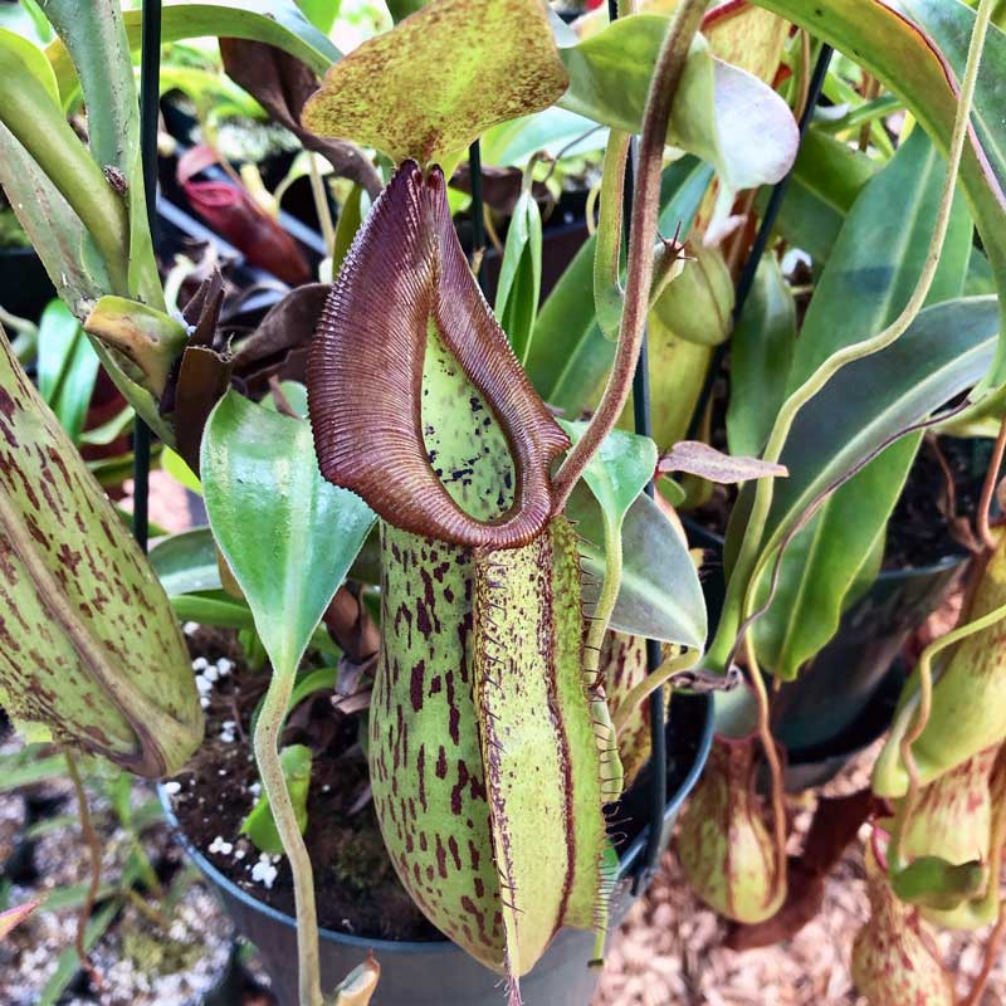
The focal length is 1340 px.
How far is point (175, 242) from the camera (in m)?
0.951
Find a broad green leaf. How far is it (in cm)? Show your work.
Pixel: (841, 322)
Opposite edges: (789, 677), (917, 130)
Span in the image = √((917 - 789)² + (677 - 130)²) = 562 px
Physical span ≈ 22.5 cm
Distance from the camera = focal length · physical span / span in the image = 1340 · 22.5 / 562 = 53.6 cm
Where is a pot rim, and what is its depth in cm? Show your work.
Pixel: (425, 945)
Opposite edges: (229, 895), (693, 786)
Span in the image = √((693 - 229)² + (895 - 786)²) = 477 px
Physical span ≈ 17.2 cm
Distance from the camera = focal length · physical span / span in the image = 1340 · 17.2 / 477 = 48.3 cm
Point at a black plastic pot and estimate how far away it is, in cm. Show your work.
Pixel: (845, 665)
Opposite edges: (787, 789), (951, 555)
Span in the image = √((951 - 787)² + (789 - 555)²) = 286 px
Physical span ≈ 15.4 cm
Distance from the camera = focal length · physical span / span in the image = 1340 · 15.4 / 286 = 72.2 cm
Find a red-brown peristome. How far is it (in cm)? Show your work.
Pixel: (390, 372)
Opposite edges: (379, 199), (462, 542)
Span in the image = √((462 - 379)² + (542 - 199)²) = 353 px
Physical span ≈ 9.7 cm
Distance from the camera = focal length · physical span / span in the image = 1340 · 9.7 / 353 = 36.8 cm
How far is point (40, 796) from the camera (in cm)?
77.5
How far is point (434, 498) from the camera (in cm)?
36.8
